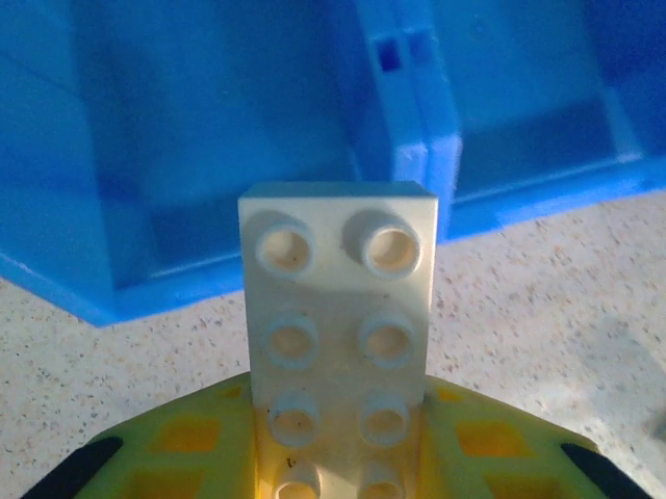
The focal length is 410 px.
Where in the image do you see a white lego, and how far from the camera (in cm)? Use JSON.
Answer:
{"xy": [338, 313], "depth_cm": 7.3}

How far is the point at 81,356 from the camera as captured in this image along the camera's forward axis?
9.52 inches

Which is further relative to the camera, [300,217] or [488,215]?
[488,215]

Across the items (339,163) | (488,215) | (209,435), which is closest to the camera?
(209,435)

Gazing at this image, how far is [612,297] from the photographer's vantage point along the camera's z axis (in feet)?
0.792

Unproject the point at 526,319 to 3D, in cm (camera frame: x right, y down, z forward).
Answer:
(11.6, 4.2, 24.2)

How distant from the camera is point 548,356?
0.242m

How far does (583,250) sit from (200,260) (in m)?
0.228

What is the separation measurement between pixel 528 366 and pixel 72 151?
0.269 metres

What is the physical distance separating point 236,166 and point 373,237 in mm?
187

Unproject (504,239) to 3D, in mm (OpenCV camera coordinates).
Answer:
(102, -6, 241)

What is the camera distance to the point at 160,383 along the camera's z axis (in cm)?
24.2

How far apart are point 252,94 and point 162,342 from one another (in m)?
0.157

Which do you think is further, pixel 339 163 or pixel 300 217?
pixel 339 163

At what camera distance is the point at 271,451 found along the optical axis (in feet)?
0.255

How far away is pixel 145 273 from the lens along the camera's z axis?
0.223m

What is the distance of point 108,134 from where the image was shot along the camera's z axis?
0.217 m

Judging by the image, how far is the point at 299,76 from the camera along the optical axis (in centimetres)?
23.5
